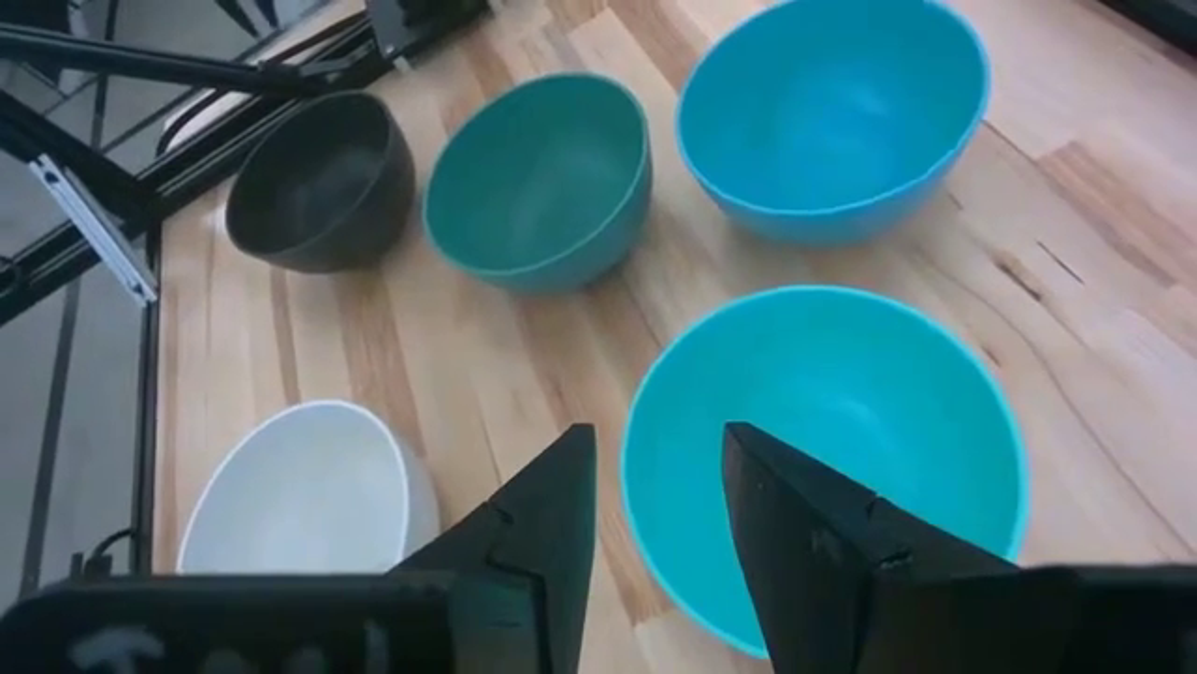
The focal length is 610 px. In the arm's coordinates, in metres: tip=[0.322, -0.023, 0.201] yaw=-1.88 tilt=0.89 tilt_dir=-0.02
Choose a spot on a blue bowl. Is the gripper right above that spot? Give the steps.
Blue bowl: at (836, 92)
Spot straight below the gripper: (774, 575)
Gap right in the picture ~ 0.075 m
Gap up in the picture ~ 0.268 m
Picture right, in the arm's axes = (cos(yaw), sin(yaw)) = (cos(-1.88), sin(-1.88)) = (-0.304, -0.953)
Picture up, in the arm's axes = (-sin(yaw), cos(yaw)) = (0.953, -0.304)
Move = gap right * picture right + gap up * picture up = 0.075 * (-0.304, -0.953) + 0.268 * (0.953, -0.304) = (0.233, -0.153) m
Target = tip + move = (0.322, -0.023) + (0.233, -0.153) = (0.555, -0.176) m
Length of the move = sqrt(0.233**2 + (-0.153)**2) = 0.279 m
Lined up (within 0.02 m)? 0.279 >= 0.02, so no
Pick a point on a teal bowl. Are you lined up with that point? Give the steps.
Teal bowl: at (543, 175)
Spot straight below the gripper: (774, 575)
Gap right in the picture ~ -0.123 m
Gap up in the picture ~ 0.268 m
Picture right, in the arm's axes = (cos(yaw), sin(yaw)) = (cos(-1.88), sin(-1.88)) = (-0.304, -0.953)
Picture up, in the arm's axes = (-sin(yaw), cos(yaw)) = (0.953, -0.304)
Move = gap right * picture right + gap up * picture up = -0.123 * (-0.304, -0.953) + 0.268 * (0.953, -0.304) = (0.293, 0.036) m
Target = tip + move = (0.322, -0.023) + (0.293, 0.036) = (0.615, 0.013) m
Length of the move = sqrt(0.293**2 + 0.036**2) = 0.295 m
Lined up (within 0.02 m)? 0.295 >= 0.02, so no
